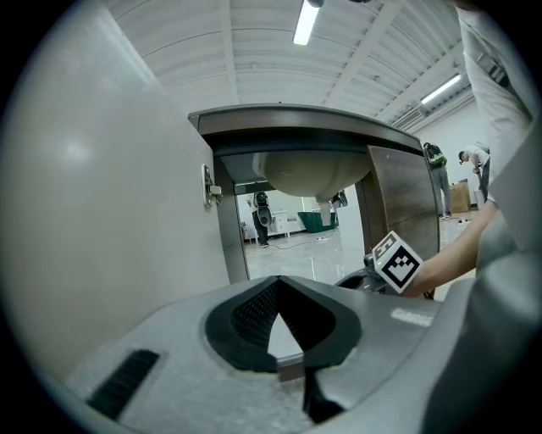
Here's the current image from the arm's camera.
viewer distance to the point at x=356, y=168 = 1ft
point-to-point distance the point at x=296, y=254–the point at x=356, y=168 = 6ft
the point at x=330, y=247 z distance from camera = 6ft
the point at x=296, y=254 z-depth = 6ft
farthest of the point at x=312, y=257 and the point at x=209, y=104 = the point at x=209, y=104
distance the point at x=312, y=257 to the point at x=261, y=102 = 10ft
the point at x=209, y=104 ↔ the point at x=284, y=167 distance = 9ft
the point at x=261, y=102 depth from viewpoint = 7ft
